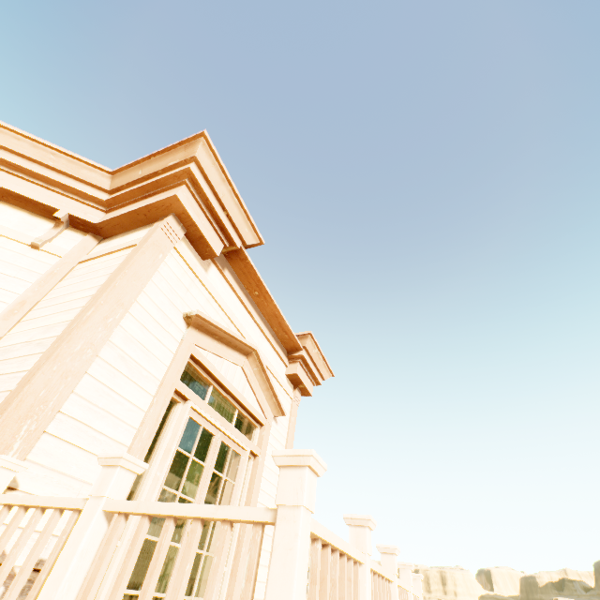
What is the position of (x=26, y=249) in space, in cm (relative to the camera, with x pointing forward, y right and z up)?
(350, -319, 59)

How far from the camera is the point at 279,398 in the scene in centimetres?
505

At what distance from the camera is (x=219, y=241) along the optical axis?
4.12 metres

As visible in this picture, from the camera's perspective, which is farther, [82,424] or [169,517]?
[82,424]

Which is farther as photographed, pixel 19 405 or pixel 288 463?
pixel 19 405

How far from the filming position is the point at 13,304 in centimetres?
305

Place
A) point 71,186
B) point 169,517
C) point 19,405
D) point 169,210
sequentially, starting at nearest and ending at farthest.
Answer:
point 169,517 < point 19,405 < point 169,210 < point 71,186

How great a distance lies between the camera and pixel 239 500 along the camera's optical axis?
411 centimetres

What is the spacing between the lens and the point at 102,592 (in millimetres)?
2283

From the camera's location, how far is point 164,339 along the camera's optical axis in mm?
3225

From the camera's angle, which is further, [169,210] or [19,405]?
[169,210]

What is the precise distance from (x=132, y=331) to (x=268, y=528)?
143 inches

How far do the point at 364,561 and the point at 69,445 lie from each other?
2.15m

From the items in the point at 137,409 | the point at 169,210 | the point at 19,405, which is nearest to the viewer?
the point at 19,405

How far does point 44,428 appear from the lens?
2.05 meters

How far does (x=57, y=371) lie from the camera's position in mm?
2184

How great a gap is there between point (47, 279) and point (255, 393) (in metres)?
3.02

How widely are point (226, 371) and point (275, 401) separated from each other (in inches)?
51.3

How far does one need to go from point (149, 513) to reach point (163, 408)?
6.43ft

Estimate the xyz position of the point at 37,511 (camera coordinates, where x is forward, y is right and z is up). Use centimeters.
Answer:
(143, -125, -101)

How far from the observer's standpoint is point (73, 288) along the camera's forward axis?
123 inches

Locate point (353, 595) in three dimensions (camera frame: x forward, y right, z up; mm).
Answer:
(1493, 268, -1472)

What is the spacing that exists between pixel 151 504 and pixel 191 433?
6.61 meters
